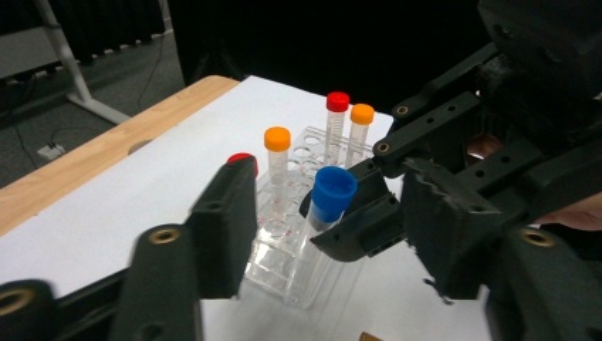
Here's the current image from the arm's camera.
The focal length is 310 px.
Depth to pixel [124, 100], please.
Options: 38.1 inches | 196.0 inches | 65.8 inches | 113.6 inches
65.8 inches
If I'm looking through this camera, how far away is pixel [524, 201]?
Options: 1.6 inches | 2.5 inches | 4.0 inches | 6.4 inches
4.0 inches
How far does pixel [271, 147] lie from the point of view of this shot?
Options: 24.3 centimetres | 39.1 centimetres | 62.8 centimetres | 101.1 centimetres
24.3 centimetres
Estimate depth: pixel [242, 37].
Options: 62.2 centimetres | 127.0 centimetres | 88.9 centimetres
127.0 centimetres
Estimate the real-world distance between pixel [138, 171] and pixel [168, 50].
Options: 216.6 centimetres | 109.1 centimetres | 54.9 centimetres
216.6 centimetres
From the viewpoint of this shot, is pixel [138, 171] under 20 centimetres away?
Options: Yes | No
No
